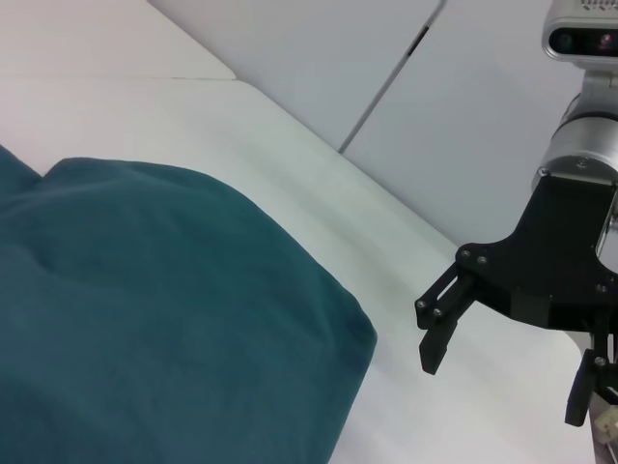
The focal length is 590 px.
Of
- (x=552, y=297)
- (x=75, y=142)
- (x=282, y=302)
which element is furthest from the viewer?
(x=75, y=142)

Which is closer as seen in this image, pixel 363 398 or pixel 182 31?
pixel 363 398

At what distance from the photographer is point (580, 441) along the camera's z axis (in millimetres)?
537

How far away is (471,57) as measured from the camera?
2.392ft

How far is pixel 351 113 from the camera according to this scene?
807mm

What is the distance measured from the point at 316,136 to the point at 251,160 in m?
0.223

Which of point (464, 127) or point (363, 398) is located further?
point (464, 127)

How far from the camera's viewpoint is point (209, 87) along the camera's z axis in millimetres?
728

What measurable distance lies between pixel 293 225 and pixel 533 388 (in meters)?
0.280

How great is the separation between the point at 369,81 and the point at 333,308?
48.2cm

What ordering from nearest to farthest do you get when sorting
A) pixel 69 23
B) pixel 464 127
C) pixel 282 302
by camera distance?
pixel 282 302
pixel 69 23
pixel 464 127

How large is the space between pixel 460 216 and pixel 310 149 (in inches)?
8.63

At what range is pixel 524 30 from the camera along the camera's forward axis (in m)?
0.699

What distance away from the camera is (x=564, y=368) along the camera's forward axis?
0.656 m

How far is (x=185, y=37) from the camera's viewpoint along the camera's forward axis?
0.839 metres

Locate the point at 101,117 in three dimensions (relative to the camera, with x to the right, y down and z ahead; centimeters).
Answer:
(-17.2, -10.2, 50.8)

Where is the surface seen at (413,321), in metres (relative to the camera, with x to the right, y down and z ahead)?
(0.102, 0.078, 0.539)

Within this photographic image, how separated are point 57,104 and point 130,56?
0.198 m

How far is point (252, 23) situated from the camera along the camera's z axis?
823 millimetres

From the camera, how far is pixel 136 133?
521mm

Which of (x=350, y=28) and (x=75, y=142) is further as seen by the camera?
(x=350, y=28)

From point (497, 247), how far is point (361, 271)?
0.772ft

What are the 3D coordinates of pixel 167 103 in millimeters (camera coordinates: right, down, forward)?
(-140, -137, 615)
